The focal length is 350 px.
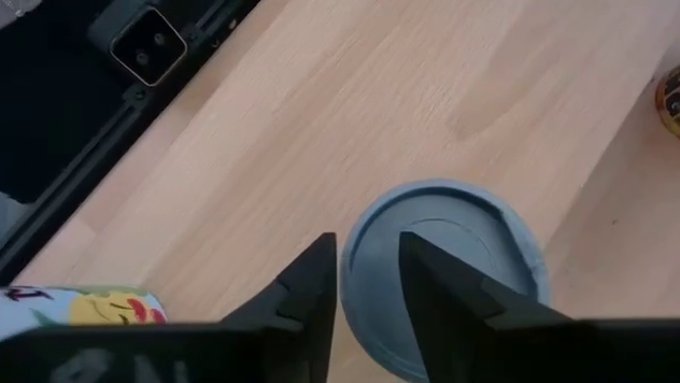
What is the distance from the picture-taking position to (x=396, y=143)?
183 millimetres

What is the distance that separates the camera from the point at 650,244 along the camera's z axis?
0.20 meters

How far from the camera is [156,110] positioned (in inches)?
10.60

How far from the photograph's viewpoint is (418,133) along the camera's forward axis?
183 millimetres

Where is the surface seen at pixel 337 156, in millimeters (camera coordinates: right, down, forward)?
(-1, -19, 186)

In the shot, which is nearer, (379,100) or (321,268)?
(321,268)

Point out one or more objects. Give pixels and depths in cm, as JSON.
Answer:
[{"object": "yellow-labelled can", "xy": [70, 306], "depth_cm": 13.3}]

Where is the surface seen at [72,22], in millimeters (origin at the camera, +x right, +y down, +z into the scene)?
(-327, -207, 423)

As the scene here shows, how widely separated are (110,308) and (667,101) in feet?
1.04

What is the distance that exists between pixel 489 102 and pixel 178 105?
22.3 cm

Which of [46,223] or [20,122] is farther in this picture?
[20,122]

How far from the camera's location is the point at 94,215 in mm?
254

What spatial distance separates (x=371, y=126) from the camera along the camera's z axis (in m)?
0.19

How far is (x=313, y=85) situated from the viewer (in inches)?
7.87

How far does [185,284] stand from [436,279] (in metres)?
0.15

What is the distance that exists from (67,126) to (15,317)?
38.6cm

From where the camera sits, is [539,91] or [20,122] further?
[20,122]

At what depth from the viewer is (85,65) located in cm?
42.5
